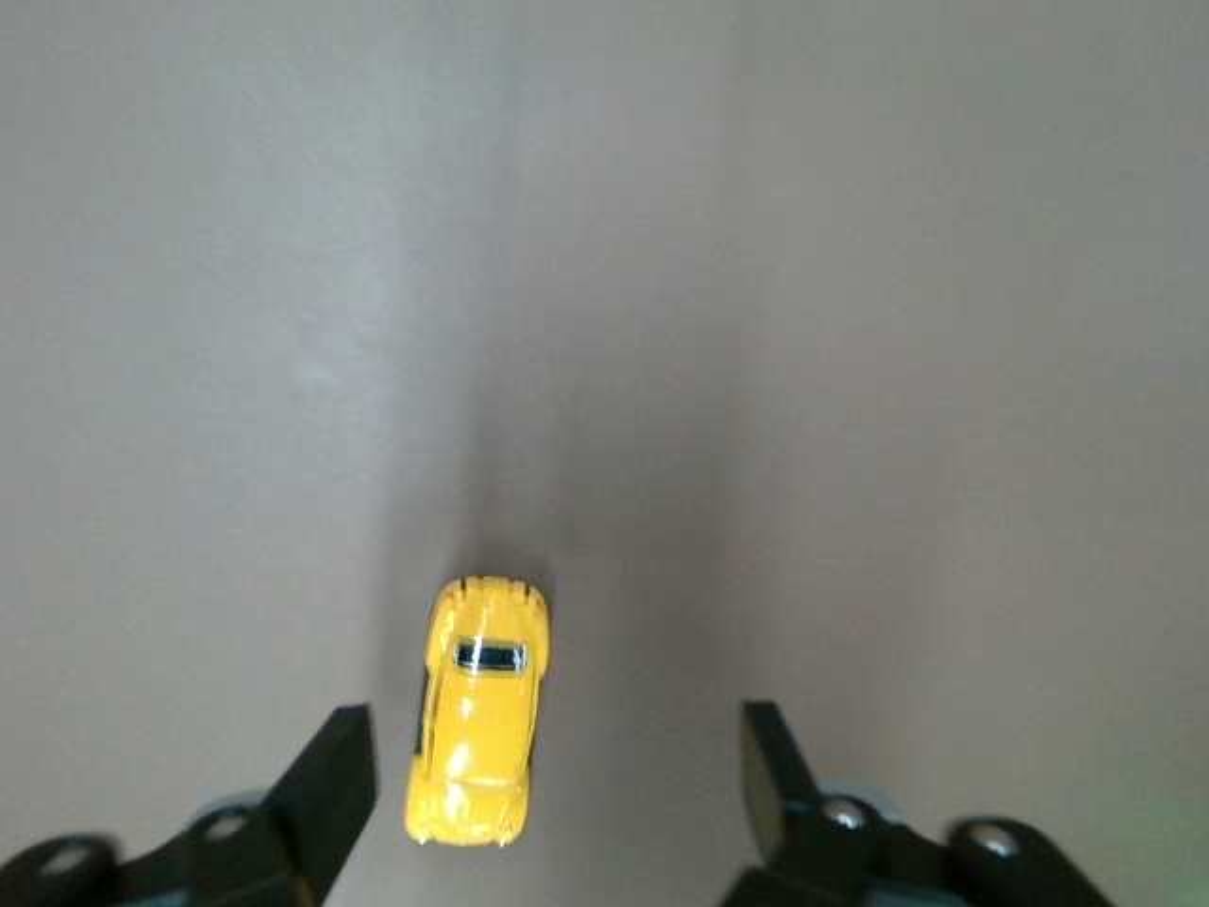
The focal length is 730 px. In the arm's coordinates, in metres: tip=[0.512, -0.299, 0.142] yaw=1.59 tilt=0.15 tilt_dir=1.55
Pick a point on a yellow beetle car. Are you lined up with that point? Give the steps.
Yellow beetle car: at (488, 637)
Where the gripper would land: (532, 582)
Error right in the image ≈ -0.016 m
Error up in the image ≈ -0.011 m
Image right, in the arm's axes = (cos(yaw), sin(yaw)) = (cos(1.59), sin(1.59)) = (-0.019, 1.000)
Image up, in the arm's axes = (-sin(yaw), cos(yaw)) = (-1.000, -0.019)
Move = error right * image right + error up * image up = -0.016 * (-0.019, 1.000) + (-0.011) * (-1.000, -0.019) = (0.011, -0.016) m
Target = tip + move = (0.512, -0.299) + (0.011, -0.016) = (0.523, -0.315) m
Length of the move = sqrt(0.011^2 + (-0.016)^2) = 0.019 m
Lined up (within 0.02 m)? 0.019 < 0.02, so yes
